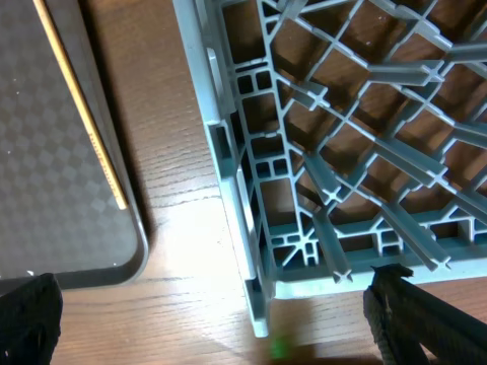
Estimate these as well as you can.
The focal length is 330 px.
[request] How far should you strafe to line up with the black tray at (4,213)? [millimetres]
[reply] left 204 millimetres
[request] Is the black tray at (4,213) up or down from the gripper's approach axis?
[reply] down
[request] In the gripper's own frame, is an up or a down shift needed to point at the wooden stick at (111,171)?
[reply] down
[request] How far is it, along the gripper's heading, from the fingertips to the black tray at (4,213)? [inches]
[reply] 8.2 inches
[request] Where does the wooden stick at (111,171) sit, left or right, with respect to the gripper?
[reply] left
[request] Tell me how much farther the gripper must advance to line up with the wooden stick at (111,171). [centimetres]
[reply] 19.7 centimetres
